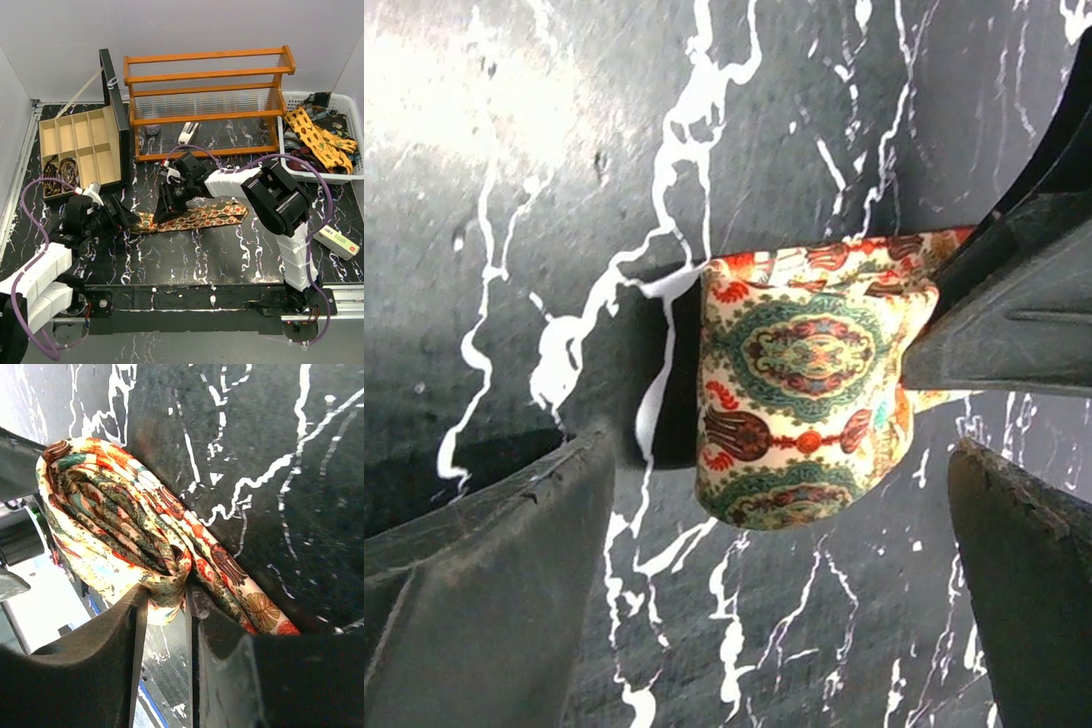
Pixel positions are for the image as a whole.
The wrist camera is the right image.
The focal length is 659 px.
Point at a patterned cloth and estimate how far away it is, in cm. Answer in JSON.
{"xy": [803, 395], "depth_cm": 15.7}
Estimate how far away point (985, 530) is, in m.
0.121
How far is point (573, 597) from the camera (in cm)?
12.2
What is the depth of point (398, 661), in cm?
6.7
